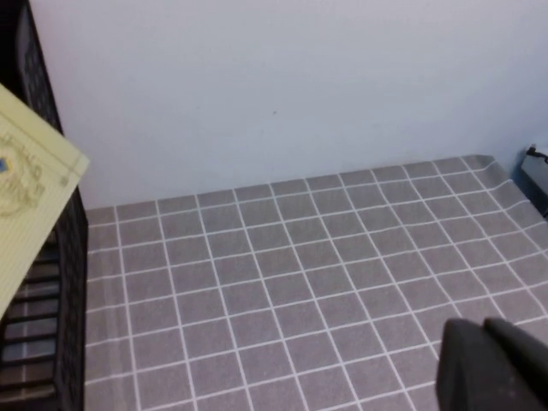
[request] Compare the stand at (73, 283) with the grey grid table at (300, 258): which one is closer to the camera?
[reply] stand
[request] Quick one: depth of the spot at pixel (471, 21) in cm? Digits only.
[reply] 58.8
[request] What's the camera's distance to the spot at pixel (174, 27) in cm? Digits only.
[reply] 49.0
